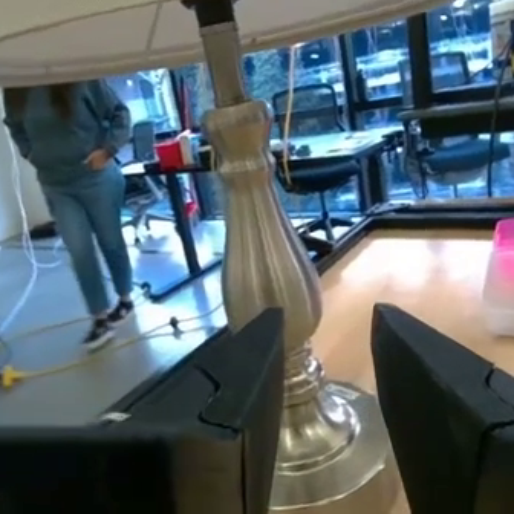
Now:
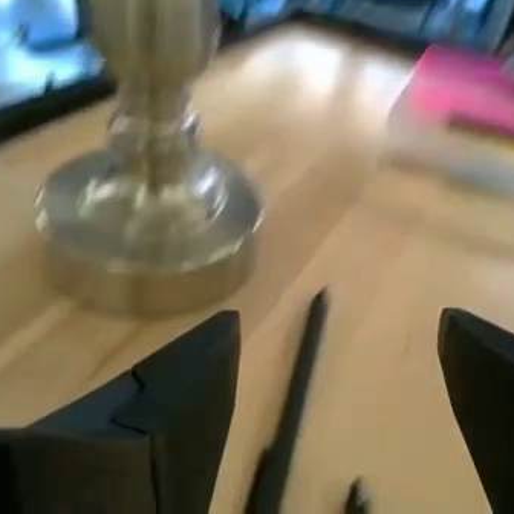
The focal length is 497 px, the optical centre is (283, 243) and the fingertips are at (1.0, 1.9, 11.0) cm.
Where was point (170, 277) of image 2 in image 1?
[330, 503]
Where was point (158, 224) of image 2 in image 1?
[307, 459]
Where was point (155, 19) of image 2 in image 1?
[273, 291]
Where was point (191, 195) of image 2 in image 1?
[331, 424]
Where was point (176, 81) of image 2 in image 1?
[298, 340]
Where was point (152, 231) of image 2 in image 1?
[303, 467]
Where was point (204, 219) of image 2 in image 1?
[347, 443]
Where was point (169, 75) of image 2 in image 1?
[292, 335]
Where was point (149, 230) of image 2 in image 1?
[300, 466]
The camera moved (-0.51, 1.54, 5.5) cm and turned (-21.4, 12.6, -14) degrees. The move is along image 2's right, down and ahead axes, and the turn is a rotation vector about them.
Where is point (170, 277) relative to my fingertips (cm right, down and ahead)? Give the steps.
Same point in image 1: (330, 503)
Lens distortion: small, but the point shifts too little to triangulate reliably
Estimated depth ≈ 25.8 cm
Right of the camera = (x − centre x) × depth ÷ focal length = (170 − 283) × 25.8 ÷ 497 = -5.9 cm
Down from the camera = (y − centre y) × depth ÷ focal length = (277 − 243) × 25.8 ÷ 497 = 1.8 cm
Offset = (right, down, depth) − fingertips = (-5.9, 1.8, 25.8) − (1.0, 1.9, 11.0) = (-6.9, -0.1, 14.8) cm
Is that point where the fingertips would close? no
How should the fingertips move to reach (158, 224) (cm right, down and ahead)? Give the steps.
Same point in image 1: (307, 459)
Lens distortion: small, but the point shifts too little to triangulate reliably
Estimated depth ≈ 26.4 cm
Right of the camera = (x − centre x) × depth ÷ focal length = (158 − 283) × 26.4 ÷ 497 = -6.6 cm
Down from the camera = (y − centre y) × depth ÷ focal length = (224 − 243) × 26.4 ÷ 497 = -1.0 cm
Offset = (right, down, depth) − fingertips = (-6.6, -1.0, 26.4) − (1.0, 1.9, 11.0) = (-7.6, -2.9, 15.4) cm
Is that point where the fingertips would close? no
